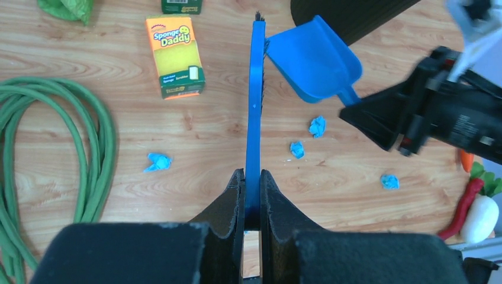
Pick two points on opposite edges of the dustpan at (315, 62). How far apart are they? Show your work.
Actual size ≈ 13.1 cm
Edges: (290, 29), (349, 105)
Apparent size = √((349 - 290)² + (105 - 29)²) = 96 px
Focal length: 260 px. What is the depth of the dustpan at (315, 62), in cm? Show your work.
Depth = focal length × actual size / apparent size = 260 × 13.1 / 96 = 35.5 cm
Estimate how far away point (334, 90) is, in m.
0.329
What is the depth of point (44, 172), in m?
0.390
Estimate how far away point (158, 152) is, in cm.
44.5
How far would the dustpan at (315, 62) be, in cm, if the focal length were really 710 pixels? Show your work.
Depth = focal length × actual size / apparent size = 710 × 13.1 / 96 = 96.9 cm
